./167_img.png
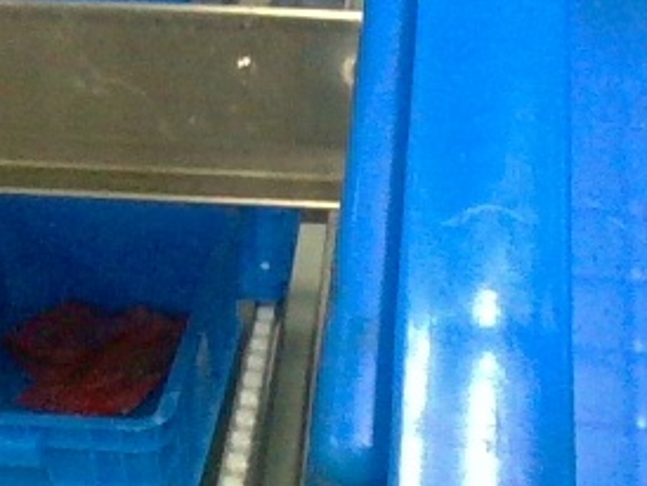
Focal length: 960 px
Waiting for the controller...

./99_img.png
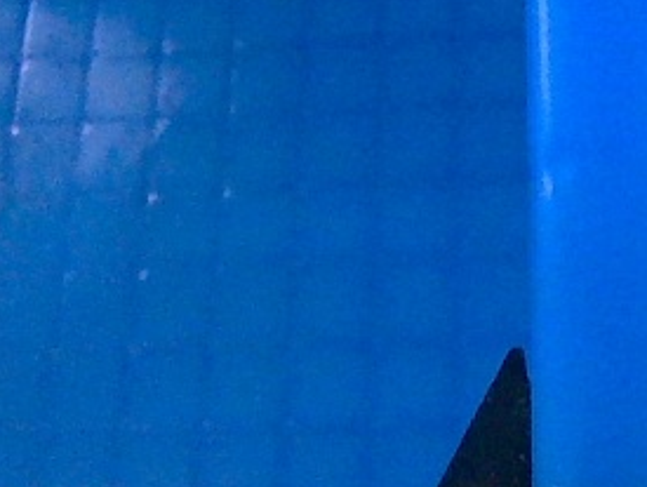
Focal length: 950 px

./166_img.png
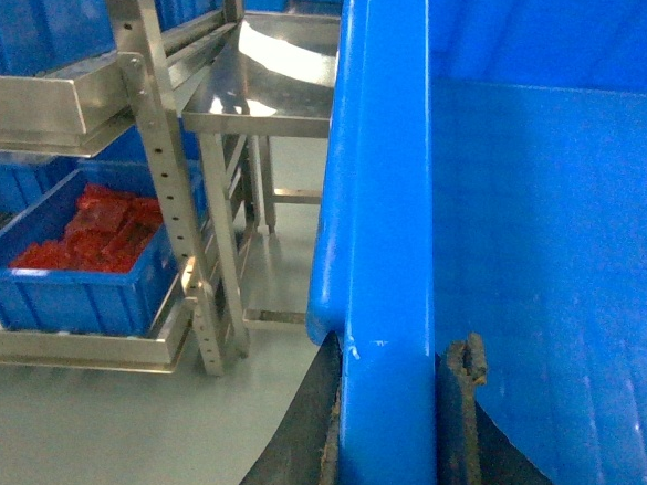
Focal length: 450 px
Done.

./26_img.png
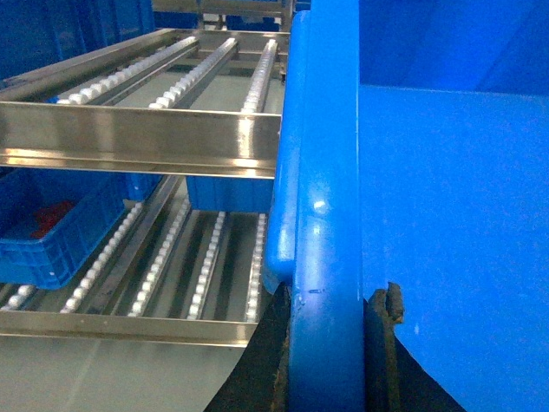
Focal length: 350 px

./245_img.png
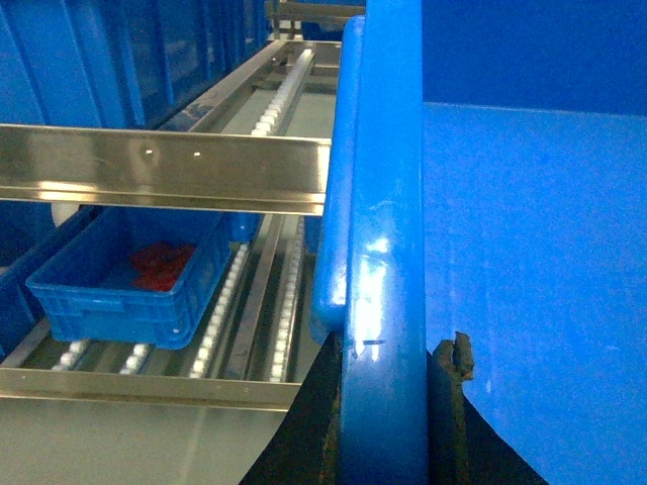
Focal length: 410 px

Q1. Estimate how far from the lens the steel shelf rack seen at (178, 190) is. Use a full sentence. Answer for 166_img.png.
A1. The steel shelf rack seen at (178, 190) appears at a camera distance of 80.9 cm.

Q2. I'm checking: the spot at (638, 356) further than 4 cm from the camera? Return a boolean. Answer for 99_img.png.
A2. true

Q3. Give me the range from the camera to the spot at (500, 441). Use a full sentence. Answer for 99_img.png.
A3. The camera depth at the spot at (500, 441) is 8.3 cm.

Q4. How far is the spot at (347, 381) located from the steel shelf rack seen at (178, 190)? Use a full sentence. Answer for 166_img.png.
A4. The spot at (347, 381) and the steel shelf rack seen at (178, 190) sit about 79.0 cm from each other.

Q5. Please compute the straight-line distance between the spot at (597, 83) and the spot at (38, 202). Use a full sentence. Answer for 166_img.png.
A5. The 3D distance between the spot at (597, 83) and the spot at (38, 202) comes to 115.1 cm.

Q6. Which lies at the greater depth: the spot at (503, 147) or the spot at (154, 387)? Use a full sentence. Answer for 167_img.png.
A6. Checking the spot at (503, 147) against the spot at (154, 387), the farther from the camera turns out to be the spot at (154, 387).

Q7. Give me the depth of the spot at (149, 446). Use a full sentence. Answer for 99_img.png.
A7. The spot at (149, 446) lies at roughly 25.6 cm from the camera.

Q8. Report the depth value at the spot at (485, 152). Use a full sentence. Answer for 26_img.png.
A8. The spot at (485, 152) lies at roughly 27.4 cm from the camera.

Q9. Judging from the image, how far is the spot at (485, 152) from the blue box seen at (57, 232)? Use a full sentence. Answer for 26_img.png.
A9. The distance of the spot at (485, 152) from the blue box seen at (57, 232) is about 99.6 cm.

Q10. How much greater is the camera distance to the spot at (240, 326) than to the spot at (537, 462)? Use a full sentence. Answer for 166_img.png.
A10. The depth of the spot at (240, 326) exceeds that of the spot at (537, 462) by 92.1 cm.

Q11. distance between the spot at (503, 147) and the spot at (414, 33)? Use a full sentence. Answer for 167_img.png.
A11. The direct distance between the spot at (503, 147) and the spot at (414, 33) works out to 1.8 cm.

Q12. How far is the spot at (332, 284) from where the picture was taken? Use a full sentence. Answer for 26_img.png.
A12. From the lens, the spot at (332, 284) is about 7.7 cm away.

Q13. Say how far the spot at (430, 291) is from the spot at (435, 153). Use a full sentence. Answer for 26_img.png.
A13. The 3D distance between the spot at (430, 291) and the spot at (435, 153) comes to 11.1 cm.

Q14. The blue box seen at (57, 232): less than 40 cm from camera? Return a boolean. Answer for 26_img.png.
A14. false

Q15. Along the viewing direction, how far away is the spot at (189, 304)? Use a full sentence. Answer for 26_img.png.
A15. The distance from the camera to the spot at (189, 304) is 101.1 cm.

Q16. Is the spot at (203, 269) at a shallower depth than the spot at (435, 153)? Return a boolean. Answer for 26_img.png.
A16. false

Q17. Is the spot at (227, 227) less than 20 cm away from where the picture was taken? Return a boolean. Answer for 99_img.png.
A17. false

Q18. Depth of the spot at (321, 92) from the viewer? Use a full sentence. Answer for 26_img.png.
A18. Measured from the camera, the spot at (321, 92) is 9.9 cm away.

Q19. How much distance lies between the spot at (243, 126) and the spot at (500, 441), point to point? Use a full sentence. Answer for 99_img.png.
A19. The distance separating the spot at (243, 126) and the spot at (500, 441) is roughly 19.7 cm.

